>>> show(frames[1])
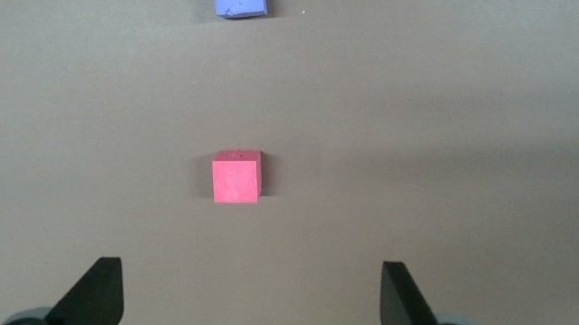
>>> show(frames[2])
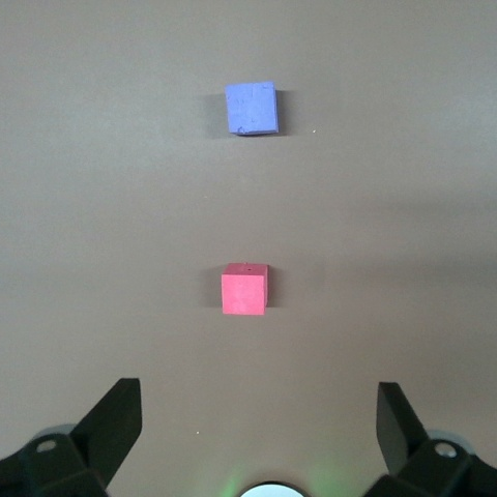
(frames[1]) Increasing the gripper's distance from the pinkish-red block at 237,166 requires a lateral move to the right.
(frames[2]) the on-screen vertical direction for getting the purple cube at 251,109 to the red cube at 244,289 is down
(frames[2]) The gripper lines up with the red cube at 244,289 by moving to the left.
